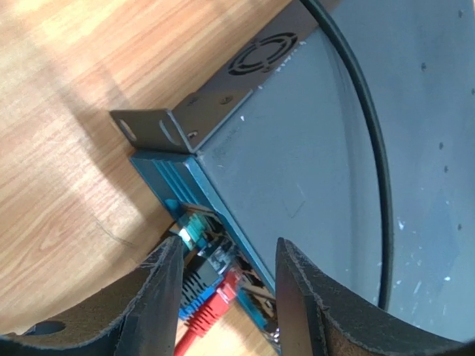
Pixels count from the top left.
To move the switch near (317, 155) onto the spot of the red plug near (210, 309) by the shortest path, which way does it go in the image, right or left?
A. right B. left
B
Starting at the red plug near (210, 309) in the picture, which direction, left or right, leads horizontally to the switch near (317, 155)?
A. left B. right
B
